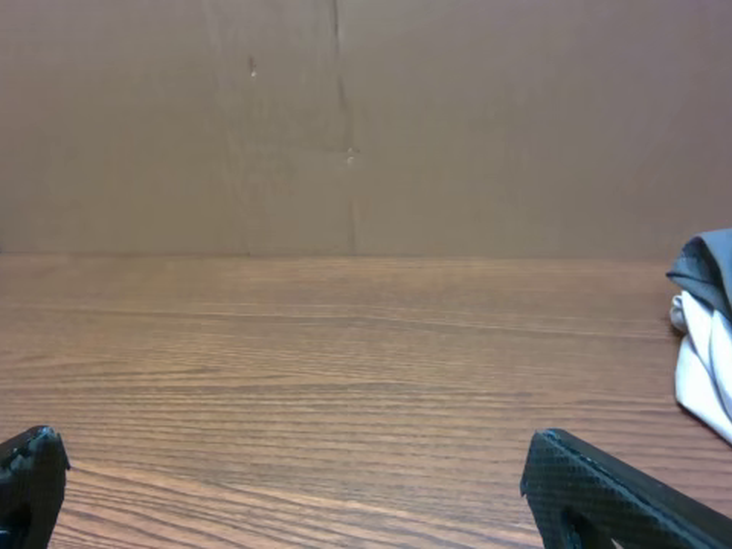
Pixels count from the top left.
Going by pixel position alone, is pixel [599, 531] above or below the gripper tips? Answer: below
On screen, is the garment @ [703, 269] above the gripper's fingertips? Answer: yes
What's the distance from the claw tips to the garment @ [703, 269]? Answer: 44.7 centimeters
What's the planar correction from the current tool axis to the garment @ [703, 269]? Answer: right by 32.7 centimeters, down by 9.0 centimeters
